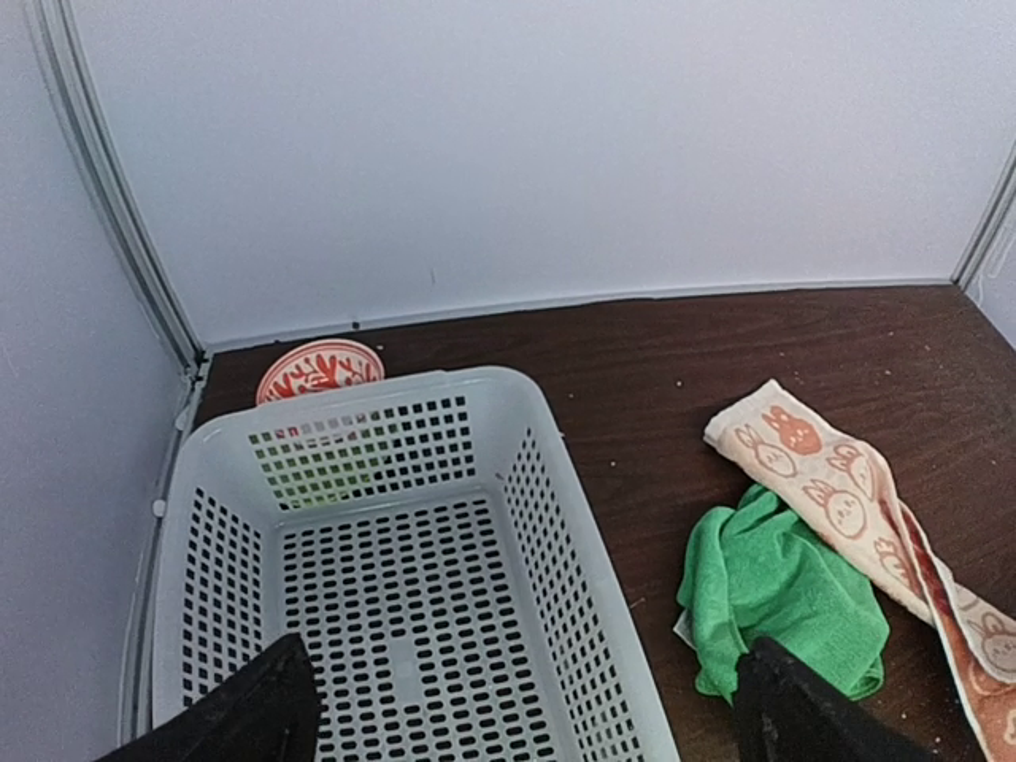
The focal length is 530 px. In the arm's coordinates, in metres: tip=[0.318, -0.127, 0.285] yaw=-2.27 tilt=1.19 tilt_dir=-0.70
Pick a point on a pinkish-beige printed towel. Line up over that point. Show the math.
Pinkish-beige printed towel: pixel (831, 475)
Spot straight below the gripper: below the image
Gap right in the image ≈ 0.269 m
Gap up in the image ≈ 0.210 m
Image right, in the arm's axes = (cos(yaw), sin(yaw)) = (cos(-2.27), sin(-2.27)) = (-0.644, -0.765)
Image up, in the arm's axes = (-sin(yaw), cos(yaw)) = (0.765, -0.644)
Move = gap right × image right + gap up × image up = 0.269 × (-0.644, -0.765) + 0.210 × (0.765, -0.644) = (-0.013, -0.341) m
Target = tip + move = (0.318, -0.127) + (-0.013, -0.341) = (0.305, -0.468) m
Length of the move = √((-0.013)² + (-0.341)²) = 0.341 m
Lined up to begin with (within 0.02 m)? 0.341 ≥ 0.02, so no
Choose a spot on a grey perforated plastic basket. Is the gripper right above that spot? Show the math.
Grey perforated plastic basket: pixel (404, 523)
Spot straight below the gripper: below the image
Gap right in the image ≈ -0.093 m
Gap up in the image ≈ 0.182 m
Image right, in the arm's axes = (cos(yaw), sin(yaw)) = (cos(-2.27), sin(-2.27)) = (-0.644, -0.765)
Image up, in the arm's axes = (-sin(yaw), cos(yaw)) = (0.765, -0.644)
Move = gap right × image right + gap up × image up = -0.093 × (-0.644, -0.765) + 0.182 × (0.765, -0.644) = (0.199, -0.046) m
Target = tip + move = (0.318, -0.127) + (0.199, -0.046) = (0.517, -0.173) m
Length of the move = √(0.199² + (-0.046)²) = 0.204 m
Lined up (within 0.02 m)? 0.204 ≥ 0.02, so no
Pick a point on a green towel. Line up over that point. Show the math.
Green towel: pixel (764, 575)
Spot straight below the gripper: below the image
Gap right in the image ≈ 0.177 m
Gap up in the image ≈ 0.121 m
Image right, in the arm's axes = (cos(yaw), sin(yaw)) = (cos(-2.27), sin(-2.27)) = (-0.644, -0.765)
Image up, in the arm's axes = (-sin(yaw), cos(yaw)) = (0.765, -0.644)
Move = gap right × image right + gap up × image up = 0.177 × (-0.644, -0.765) + 0.121 × (0.765, -0.644) = (-0.021, -0.213) m
Target = tip + move = (0.318, -0.127) + (-0.021, -0.213) = (0.297, -0.340) m
Length of the move = √((-0.021)² + (-0.213)²) = 0.214 m
Lined up to begin with (within 0.02 m)? 0.214 ≥ 0.02, so no
